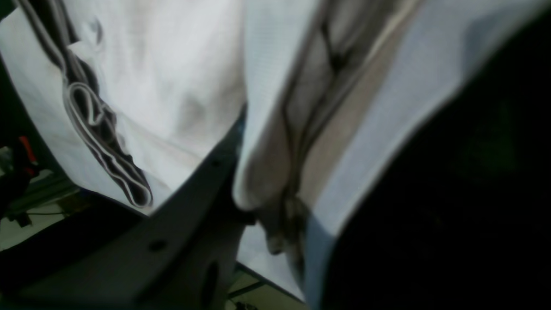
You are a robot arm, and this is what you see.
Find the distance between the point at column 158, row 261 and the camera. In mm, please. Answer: The depth is 55 millimeters.
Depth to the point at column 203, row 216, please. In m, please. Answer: It's about 0.066 meters away.
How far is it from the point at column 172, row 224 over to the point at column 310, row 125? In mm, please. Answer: About 47 millimeters apart.
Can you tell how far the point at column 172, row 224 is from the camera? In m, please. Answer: Depth: 0.064 meters.
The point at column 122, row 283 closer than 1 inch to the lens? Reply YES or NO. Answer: NO
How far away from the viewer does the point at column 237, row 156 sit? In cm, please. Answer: 8.5 centimeters from the camera.
